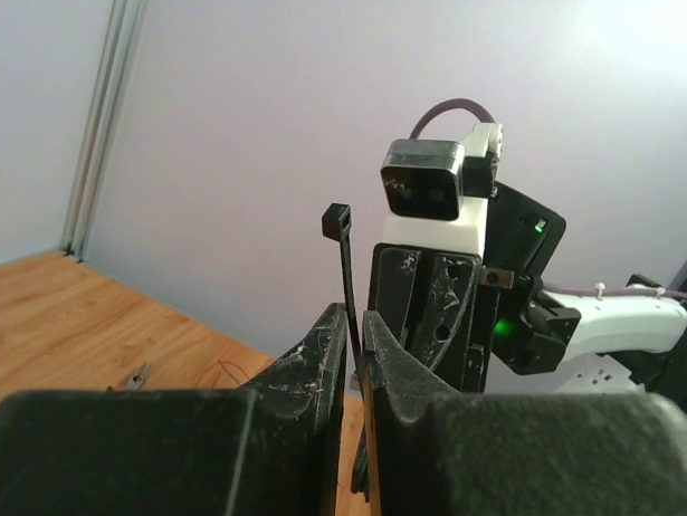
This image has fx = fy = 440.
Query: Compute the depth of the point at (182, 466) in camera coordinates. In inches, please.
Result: Roughly 1.2 inches.
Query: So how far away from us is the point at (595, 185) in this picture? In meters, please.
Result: It's roughly 0.669 meters from the lens.
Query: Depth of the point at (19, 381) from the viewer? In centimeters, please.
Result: Close to 52.3 centimeters.
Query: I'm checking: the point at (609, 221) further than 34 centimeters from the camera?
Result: Yes
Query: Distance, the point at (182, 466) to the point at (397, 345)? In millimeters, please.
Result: Approximately 79 millimeters.
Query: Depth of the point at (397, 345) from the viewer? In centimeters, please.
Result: It's 10.7 centimeters away.
